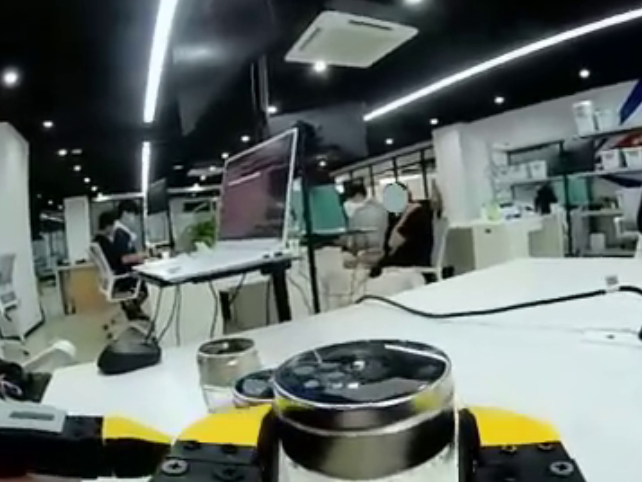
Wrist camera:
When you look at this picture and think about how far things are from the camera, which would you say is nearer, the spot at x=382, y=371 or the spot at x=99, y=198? spot at x=382, y=371
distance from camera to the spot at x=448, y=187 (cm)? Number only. 561
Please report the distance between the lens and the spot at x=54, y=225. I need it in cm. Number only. 520
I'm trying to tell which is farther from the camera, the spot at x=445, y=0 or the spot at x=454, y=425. spot at x=445, y=0
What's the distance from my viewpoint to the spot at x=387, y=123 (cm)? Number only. 570
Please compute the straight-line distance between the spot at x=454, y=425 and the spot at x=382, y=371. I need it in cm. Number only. 3
